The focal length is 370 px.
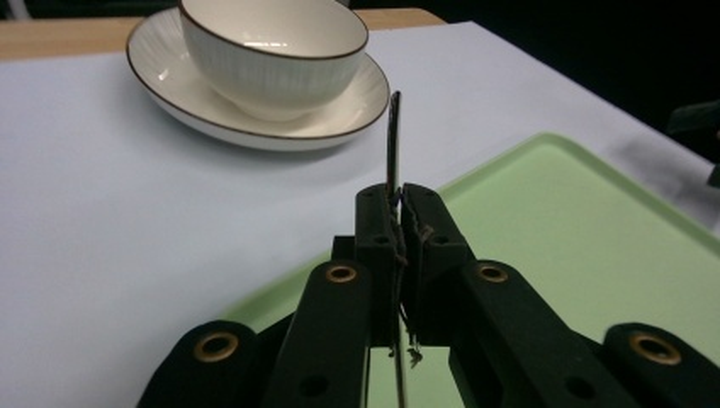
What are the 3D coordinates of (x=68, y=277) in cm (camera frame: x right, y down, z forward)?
(-12.6, 3.2, 15.8)

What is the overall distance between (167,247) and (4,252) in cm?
6.3

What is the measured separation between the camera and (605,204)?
1.043 ft

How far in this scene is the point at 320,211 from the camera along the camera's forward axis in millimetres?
224

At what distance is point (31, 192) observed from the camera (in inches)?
7.07

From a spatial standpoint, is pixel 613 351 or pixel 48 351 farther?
pixel 48 351

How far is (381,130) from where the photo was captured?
0.30 metres

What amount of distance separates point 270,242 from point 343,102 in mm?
135

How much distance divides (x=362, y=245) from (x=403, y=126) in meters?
0.25

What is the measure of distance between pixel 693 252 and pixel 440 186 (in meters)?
0.23

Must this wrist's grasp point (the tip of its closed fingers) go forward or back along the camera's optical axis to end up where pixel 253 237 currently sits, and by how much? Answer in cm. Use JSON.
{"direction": "forward", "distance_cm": 8.4}

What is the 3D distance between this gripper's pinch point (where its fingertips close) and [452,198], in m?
0.16

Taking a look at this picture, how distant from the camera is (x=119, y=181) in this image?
19.9 centimetres

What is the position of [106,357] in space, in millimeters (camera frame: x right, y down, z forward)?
(-98, 59, 141)

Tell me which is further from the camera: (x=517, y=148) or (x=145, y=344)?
(x=517, y=148)

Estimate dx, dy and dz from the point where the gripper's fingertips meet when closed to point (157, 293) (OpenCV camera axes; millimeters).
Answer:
(-100, 32, 50)

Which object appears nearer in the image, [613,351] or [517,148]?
[613,351]

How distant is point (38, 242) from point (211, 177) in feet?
0.28

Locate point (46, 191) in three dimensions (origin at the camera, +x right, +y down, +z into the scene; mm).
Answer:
(-157, -7, 183)

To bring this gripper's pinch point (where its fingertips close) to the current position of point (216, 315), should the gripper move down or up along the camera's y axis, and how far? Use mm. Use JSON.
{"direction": "down", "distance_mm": 42}

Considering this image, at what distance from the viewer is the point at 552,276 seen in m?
0.24

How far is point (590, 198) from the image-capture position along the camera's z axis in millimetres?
318

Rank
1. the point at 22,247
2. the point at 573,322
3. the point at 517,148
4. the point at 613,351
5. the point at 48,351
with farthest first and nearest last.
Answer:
the point at 517,148 → the point at 573,322 → the point at 22,247 → the point at 48,351 → the point at 613,351

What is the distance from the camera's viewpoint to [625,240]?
0.29m

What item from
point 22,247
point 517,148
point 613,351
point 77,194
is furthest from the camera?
point 517,148

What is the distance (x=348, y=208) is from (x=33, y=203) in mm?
161

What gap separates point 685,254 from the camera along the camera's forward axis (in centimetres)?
30.1
